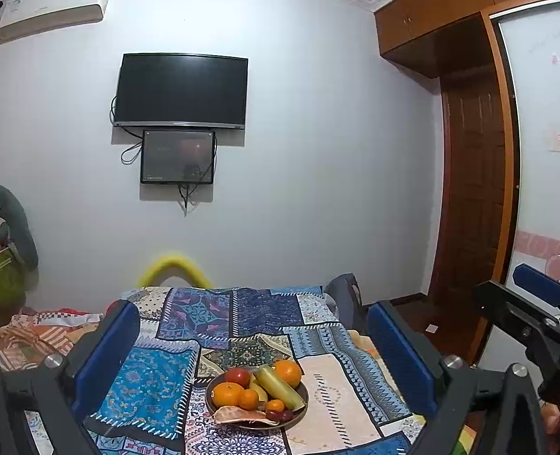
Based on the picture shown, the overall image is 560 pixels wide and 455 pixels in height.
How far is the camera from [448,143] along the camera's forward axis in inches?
77.19

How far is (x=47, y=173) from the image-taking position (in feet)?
3.73

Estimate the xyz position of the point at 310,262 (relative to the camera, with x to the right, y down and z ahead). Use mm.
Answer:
(203, 227, 1809)

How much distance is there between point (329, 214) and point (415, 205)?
0.85m

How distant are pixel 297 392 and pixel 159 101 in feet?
4.71

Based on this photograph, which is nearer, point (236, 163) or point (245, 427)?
point (245, 427)

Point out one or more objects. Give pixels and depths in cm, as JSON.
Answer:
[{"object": "brown plate", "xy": [292, 422], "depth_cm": 40.3}, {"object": "long yellow-green fruit", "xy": [278, 388], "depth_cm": 43.7}, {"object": "wooden door", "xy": [473, 204], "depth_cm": 176.6}, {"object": "blue patchwork cloth", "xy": [146, 387], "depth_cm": 41.8}, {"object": "red tomato-like fruit", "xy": [237, 377], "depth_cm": 47.6}, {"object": "peel", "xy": [239, 413], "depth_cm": 37.7}]

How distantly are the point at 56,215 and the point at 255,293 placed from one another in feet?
4.11

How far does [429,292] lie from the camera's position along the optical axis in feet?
7.22

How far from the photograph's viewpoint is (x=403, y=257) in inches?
83.72

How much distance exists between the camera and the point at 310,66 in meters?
1.59

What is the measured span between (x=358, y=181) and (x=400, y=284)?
99.7 centimetres

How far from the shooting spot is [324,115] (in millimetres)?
1675

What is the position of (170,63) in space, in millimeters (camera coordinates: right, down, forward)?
(-584, -907, 1240)

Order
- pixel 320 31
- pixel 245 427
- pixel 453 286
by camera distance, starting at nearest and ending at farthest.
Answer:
pixel 245 427 → pixel 320 31 → pixel 453 286

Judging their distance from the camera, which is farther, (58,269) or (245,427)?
(58,269)

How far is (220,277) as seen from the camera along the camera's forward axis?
5.288 feet

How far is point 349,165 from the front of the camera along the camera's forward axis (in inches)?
70.54
